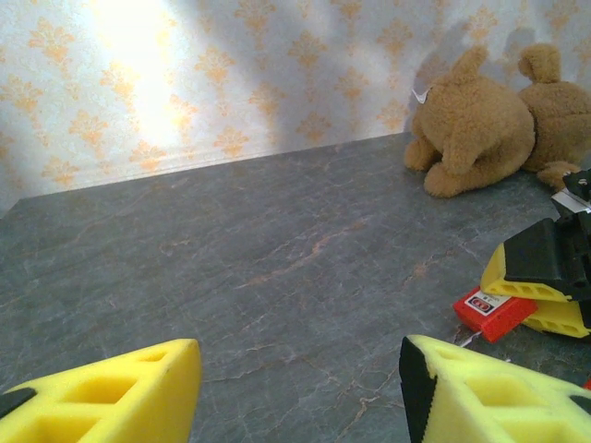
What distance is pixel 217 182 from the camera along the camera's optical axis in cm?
57.5

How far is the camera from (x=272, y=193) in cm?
52.4

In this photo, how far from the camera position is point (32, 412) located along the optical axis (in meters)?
0.060

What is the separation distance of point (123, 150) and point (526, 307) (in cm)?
58.5

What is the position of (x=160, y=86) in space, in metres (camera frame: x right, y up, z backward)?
(-0.200, 0.208, -0.552)

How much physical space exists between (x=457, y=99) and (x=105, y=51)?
47.9cm

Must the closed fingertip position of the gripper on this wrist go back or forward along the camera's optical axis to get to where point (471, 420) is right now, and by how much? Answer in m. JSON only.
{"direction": "back", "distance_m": 0.038}

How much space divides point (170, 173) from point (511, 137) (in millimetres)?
504

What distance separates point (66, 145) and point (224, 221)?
312 mm

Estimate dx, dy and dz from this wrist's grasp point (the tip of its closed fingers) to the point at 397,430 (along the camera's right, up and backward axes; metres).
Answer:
(0.070, -0.105, -0.149)

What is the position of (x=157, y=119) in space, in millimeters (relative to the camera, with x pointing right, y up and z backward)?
(-213, 164, -577)

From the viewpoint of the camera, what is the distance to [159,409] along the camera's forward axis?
73 mm

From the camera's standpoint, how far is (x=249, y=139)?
61.9 cm

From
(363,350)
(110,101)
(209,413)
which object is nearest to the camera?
(209,413)

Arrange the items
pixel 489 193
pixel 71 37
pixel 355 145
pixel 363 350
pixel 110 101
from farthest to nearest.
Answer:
1. pixel 355 145
2. pixel 110 101
3. pixel 71 37
4. pixel 489 193
5. pixel 363 350

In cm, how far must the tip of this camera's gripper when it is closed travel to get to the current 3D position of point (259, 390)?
20.8

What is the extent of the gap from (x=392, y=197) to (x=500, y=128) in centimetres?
14.6

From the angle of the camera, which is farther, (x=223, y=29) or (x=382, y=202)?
(x=223, y=29)

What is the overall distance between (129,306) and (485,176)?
1.434 ft

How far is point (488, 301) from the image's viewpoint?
0.930 feet

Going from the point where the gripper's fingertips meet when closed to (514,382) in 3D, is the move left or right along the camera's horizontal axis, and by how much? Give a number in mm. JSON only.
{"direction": "right", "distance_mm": 41}

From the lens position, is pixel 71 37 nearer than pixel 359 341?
No

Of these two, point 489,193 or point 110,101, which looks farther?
point 110,101

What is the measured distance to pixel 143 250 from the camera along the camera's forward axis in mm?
444

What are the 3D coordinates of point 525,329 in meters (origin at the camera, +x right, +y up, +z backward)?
(0.192, -0.088, -0.294)

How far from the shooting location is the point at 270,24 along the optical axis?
0.532m

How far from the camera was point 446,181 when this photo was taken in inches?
17.64
